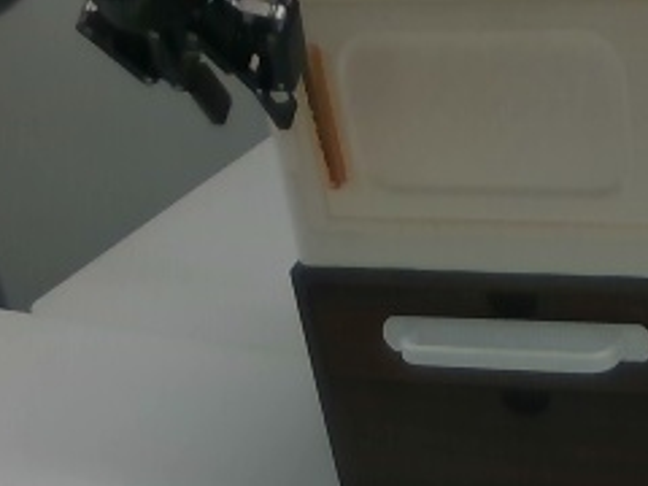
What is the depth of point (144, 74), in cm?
99.3
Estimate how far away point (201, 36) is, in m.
0.929
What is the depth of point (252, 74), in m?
0.965
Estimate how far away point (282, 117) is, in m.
1.006
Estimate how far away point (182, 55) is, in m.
0.976
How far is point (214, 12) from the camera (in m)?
0.917
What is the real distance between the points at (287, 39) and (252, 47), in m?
0.041
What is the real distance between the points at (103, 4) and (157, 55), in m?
0.073
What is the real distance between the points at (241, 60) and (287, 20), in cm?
4.7
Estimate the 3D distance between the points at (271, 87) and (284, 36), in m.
0.058
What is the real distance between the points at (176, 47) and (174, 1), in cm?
7.3
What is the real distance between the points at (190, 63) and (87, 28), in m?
0.066
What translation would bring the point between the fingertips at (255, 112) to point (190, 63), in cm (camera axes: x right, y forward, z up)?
-3.4, -3.1, 2.3
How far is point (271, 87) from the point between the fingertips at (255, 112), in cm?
5.6
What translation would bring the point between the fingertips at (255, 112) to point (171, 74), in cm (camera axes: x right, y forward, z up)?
-4.3, -4.3, 1.3
